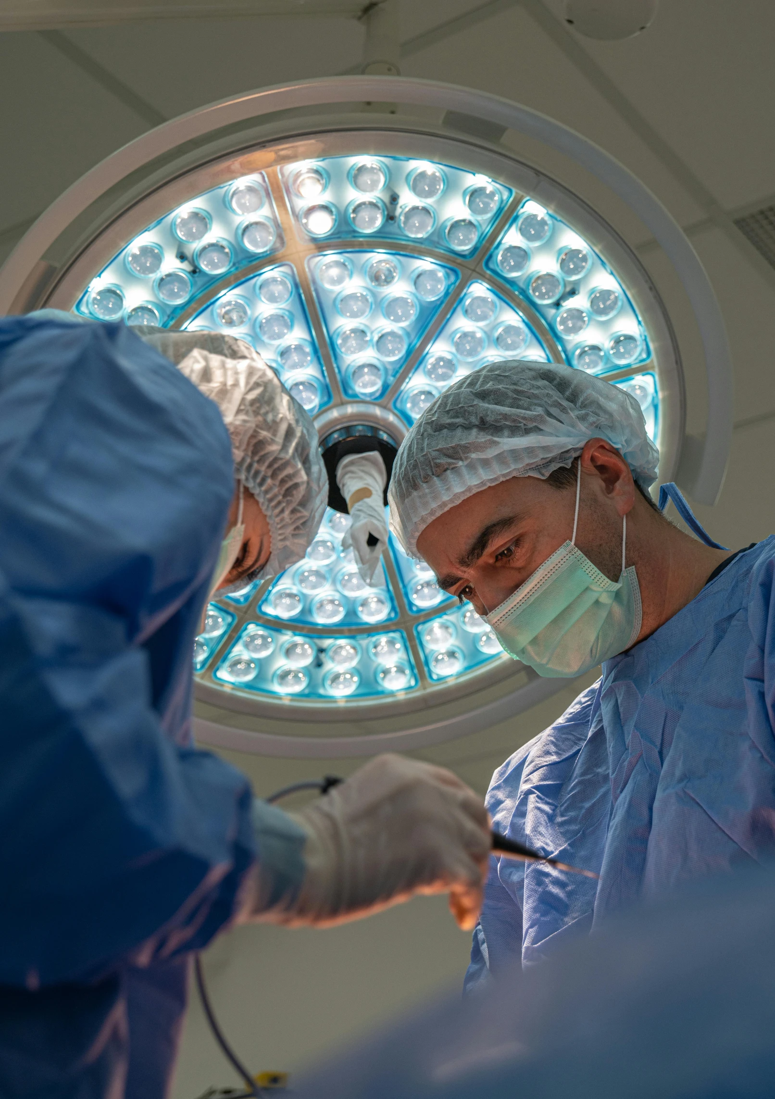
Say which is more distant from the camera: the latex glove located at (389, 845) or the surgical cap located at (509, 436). The surgical cap.
